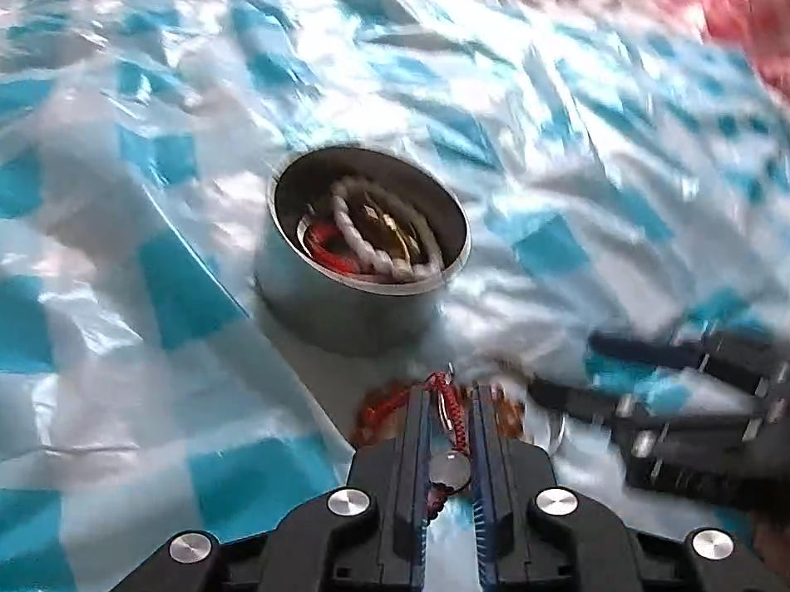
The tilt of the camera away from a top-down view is 41 deg.
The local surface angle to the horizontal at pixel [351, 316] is 90 deg.
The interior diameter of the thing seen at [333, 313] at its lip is 9.3 cm.
